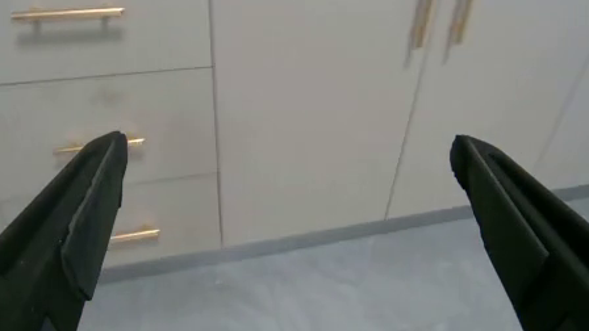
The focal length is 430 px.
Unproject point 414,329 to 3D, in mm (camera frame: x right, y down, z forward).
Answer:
(263, 363, 975)

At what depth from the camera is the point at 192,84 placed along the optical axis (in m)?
0.703

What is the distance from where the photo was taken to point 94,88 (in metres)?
0.653

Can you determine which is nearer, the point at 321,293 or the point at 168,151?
the point at 168,151

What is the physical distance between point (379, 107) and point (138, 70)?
468mm

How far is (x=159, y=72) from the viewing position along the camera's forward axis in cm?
67.2

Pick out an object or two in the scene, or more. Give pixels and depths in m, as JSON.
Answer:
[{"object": "drawers", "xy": [67, 12], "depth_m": 0.568}]

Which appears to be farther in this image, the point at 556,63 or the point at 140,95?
the point at 556,63

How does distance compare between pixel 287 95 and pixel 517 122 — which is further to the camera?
pixel 517 122

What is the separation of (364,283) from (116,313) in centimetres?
57.8

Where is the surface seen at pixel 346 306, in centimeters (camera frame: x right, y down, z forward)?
(11.6, 32.4, 99.6)

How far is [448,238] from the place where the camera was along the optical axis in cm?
119.2

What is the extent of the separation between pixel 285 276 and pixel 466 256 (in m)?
0.479

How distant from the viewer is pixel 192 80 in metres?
0.700

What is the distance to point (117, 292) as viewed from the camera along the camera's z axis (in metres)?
0.958

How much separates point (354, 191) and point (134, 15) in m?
0.607

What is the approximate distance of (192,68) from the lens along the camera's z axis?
0.687m

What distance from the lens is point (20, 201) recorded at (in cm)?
73.3
